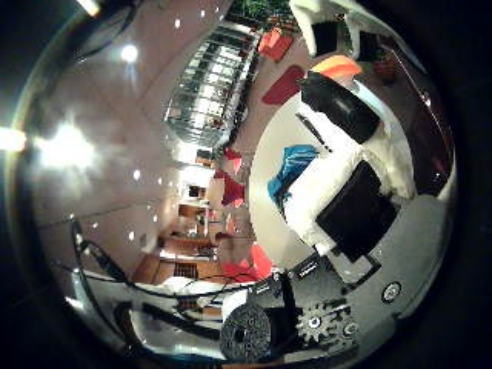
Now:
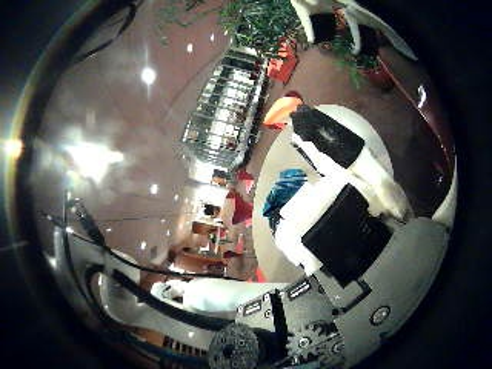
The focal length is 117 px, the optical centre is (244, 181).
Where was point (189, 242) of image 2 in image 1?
[177, 225]
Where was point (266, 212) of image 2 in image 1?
[279, 191]
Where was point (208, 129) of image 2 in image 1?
[191, 107]
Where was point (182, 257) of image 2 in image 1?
[171, 242]
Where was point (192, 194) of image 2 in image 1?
[176, 176]
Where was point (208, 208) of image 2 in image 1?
[192, 189]
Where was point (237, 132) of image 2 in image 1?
[222, 110]
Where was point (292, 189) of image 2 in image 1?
[301, 166]
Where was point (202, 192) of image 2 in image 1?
[186, 174]
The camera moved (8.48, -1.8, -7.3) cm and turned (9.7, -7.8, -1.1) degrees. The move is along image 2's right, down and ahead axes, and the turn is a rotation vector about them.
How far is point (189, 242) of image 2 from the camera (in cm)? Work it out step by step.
Same point in image 1: (177, 225)
Lens distortion: too large to triangulate
Depth ≈ 511.9 cm
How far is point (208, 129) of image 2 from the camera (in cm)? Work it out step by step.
Same point in image 1: (191, 107)
Lens distortion: too large to triangulate
Depth ≈ 440.9 cm
